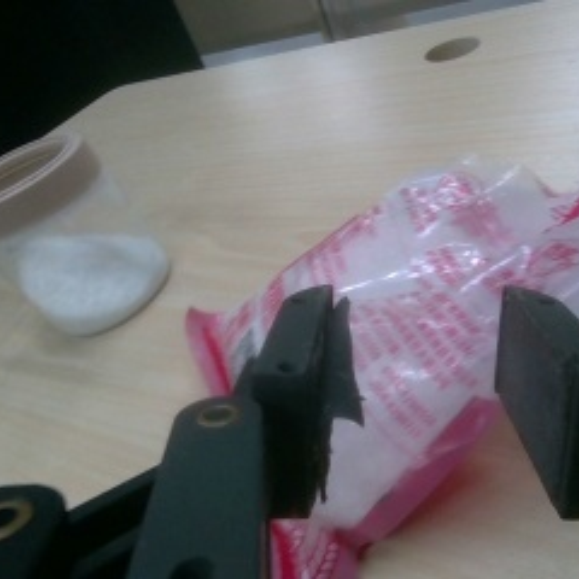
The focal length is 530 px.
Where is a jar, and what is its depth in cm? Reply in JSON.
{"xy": [39, 211], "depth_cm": 25.7}
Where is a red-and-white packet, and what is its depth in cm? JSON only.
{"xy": [469, 232], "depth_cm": 19.8}
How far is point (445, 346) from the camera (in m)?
0.154
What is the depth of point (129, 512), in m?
0.064
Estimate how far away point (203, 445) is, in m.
0.063
